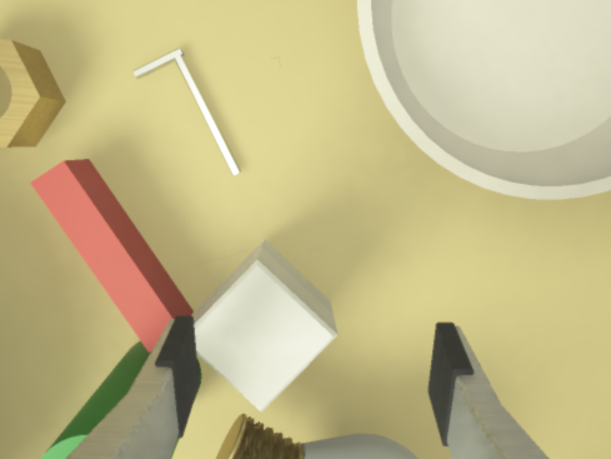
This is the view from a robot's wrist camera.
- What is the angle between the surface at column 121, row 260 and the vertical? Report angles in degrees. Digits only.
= 89
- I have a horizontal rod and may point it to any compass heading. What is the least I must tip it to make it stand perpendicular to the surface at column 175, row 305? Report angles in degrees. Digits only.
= 0
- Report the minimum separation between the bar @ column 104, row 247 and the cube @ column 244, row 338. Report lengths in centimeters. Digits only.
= 0.4
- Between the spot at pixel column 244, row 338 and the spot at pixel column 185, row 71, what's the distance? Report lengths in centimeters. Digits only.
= 10.4
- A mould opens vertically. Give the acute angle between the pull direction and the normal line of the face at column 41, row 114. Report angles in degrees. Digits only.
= 90
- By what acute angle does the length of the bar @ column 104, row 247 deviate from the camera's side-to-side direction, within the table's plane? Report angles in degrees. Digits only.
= 57
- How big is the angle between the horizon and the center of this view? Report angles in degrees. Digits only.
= 80
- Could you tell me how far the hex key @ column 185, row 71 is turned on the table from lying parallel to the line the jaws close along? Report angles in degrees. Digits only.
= 63
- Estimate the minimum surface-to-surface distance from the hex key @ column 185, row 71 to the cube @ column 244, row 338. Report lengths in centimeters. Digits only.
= 2.9
